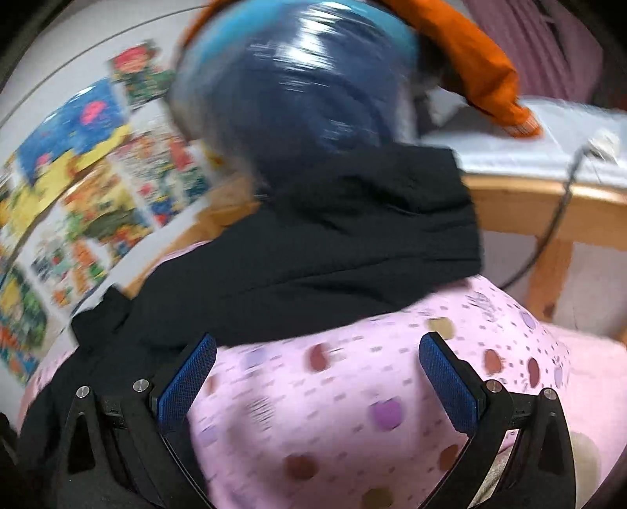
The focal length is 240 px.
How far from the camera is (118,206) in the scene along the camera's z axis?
642 millimetres

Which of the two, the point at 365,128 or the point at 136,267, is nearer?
the point at 365,128

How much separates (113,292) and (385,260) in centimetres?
61.4

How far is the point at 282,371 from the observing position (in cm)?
13.9

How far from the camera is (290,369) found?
0.454ft

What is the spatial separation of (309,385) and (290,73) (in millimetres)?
271

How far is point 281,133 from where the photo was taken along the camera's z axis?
0.240m

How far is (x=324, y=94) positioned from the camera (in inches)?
7.94

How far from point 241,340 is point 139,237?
0.820m

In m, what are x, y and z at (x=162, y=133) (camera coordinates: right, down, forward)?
(-0.588, -0.503, 0.692)

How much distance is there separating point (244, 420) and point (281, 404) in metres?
0.027

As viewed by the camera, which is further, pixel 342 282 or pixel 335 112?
pixel 335 112

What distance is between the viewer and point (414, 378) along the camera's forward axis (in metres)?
0.109

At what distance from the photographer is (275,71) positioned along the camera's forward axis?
0.188 m

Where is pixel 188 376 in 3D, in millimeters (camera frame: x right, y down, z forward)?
(-50, 44, 79)

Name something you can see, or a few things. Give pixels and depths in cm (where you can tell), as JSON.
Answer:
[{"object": "quilt", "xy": [353, 392], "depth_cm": 11.5}, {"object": "cable", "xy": [557, 219]}]

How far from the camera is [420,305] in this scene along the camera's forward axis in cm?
14.3

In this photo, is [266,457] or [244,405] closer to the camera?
[266,457]
